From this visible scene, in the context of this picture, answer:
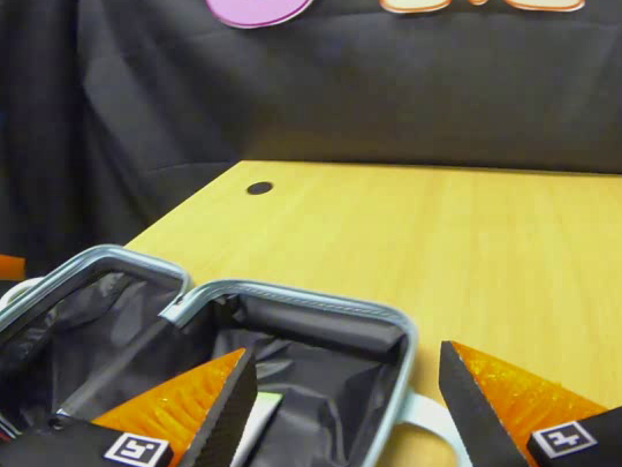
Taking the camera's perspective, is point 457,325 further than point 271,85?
No

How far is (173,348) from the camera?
0.34 meters

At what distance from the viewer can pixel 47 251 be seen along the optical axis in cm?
73.7

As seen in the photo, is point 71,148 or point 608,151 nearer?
point 608,151

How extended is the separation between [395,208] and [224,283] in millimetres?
322

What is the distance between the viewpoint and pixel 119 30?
64.9 centimetres

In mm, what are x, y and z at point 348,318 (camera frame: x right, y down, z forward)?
(34, 93, 341)

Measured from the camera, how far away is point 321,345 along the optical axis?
0.37 meters

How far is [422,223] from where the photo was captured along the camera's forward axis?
1.767 feet

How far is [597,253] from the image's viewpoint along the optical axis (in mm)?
392

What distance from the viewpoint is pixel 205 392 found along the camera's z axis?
11.8cm

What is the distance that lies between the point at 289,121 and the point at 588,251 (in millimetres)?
599

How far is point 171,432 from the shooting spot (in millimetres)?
90

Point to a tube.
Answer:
(255, 417)

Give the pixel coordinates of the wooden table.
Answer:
(525, 268)

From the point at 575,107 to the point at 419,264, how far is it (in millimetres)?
443

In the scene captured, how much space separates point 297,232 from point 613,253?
1.570 ft

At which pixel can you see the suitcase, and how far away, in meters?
(295, 300), 0.362 meters

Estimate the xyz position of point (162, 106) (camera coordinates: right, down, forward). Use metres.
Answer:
(-0.354, -0.325, 0.763)

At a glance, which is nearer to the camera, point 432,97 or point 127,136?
point 432,97
